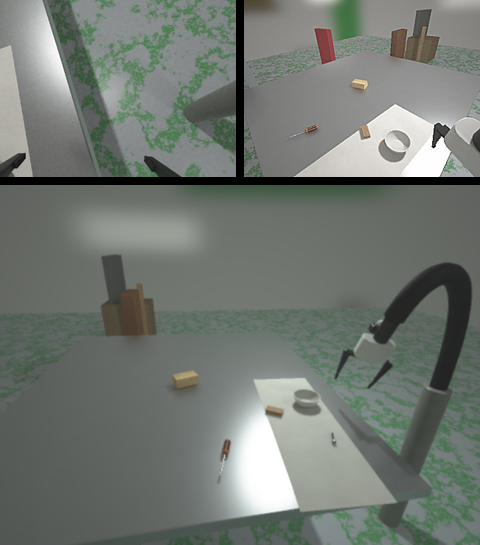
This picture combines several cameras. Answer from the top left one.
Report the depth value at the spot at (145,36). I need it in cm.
102.1cm.
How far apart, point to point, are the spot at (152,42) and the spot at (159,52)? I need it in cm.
6.4cm.
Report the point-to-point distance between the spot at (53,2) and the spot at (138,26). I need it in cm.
51.9cm.
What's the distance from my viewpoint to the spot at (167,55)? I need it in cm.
99.2cm.
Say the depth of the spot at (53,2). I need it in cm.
110.1cm.
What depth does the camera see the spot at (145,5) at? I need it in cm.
106.5cm.
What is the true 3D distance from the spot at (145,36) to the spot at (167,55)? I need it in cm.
14.6cm.
